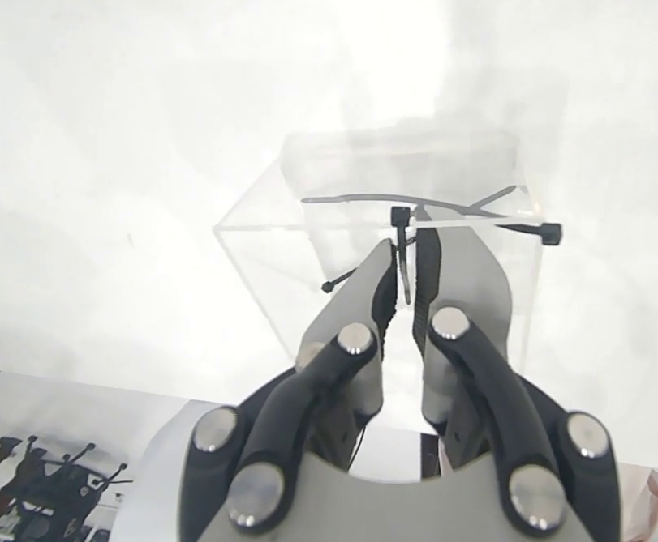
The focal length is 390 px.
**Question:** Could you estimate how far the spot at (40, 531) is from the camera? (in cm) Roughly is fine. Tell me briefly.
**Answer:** The spot at (40, 531) is at a depth of 338 cm.

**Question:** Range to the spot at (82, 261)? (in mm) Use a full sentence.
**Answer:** The z-distance from the camera to the spot at (82, 261) is 225 mm.

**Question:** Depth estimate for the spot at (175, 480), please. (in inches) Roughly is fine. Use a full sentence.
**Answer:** The spot at (175, 480) lies at roughly 20 in from the camera.

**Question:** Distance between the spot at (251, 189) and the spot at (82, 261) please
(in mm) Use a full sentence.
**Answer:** In the real scene, the spot at (251, 189) and the spot at (82, 261) are separated by 123 mm, point to point.

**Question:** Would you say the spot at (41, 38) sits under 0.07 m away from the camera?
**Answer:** no

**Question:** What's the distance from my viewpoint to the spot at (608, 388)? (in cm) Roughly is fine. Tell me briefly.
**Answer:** The spot at (608, 388) is at a depth of 18 cm.

